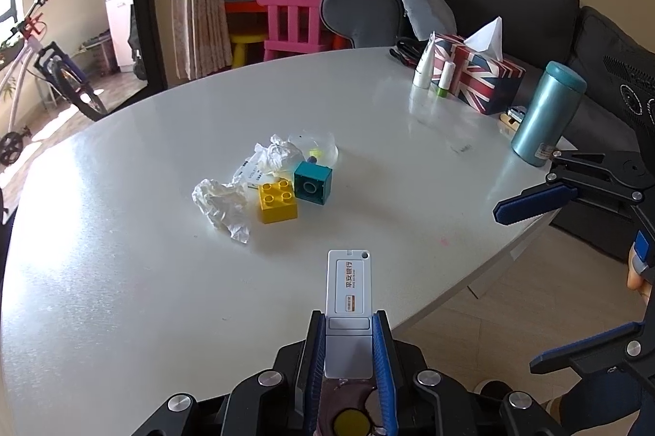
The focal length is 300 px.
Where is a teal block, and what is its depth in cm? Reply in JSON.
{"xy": [313, 182], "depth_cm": 26.3}
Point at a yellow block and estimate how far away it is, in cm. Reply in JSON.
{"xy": [277, 203], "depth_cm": 25.3}
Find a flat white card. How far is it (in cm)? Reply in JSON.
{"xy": [348, 296], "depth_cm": 12.7}
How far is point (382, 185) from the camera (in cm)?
30.7
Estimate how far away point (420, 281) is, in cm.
24.4
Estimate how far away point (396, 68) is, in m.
0.52
